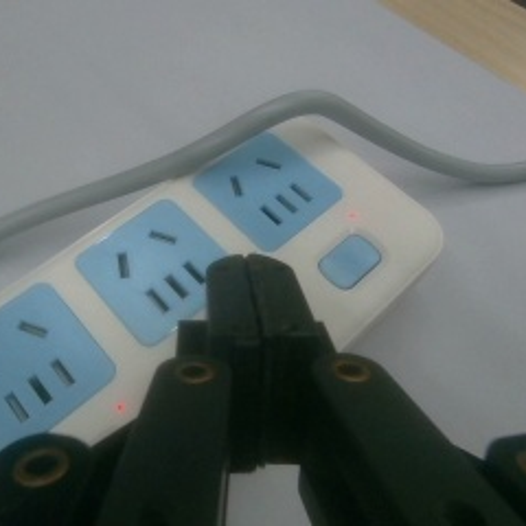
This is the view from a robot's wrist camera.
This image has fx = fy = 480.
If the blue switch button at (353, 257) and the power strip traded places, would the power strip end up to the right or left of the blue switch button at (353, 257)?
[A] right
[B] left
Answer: [A]
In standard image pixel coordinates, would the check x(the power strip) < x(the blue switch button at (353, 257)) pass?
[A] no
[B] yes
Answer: [B]
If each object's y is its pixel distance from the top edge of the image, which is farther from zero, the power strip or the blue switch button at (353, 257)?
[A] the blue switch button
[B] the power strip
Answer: [B]
